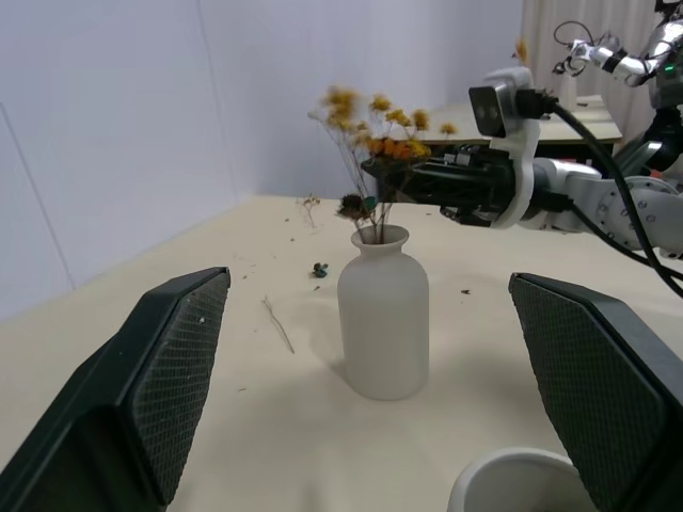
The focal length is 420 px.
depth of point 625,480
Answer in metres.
0.064 metres.
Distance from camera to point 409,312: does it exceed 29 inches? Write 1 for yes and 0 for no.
0
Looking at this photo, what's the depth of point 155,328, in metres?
0.069 metres.
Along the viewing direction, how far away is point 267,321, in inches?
19.2 inches.
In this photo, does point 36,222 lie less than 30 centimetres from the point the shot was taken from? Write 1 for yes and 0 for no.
0
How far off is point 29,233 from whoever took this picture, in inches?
22.2 inches.
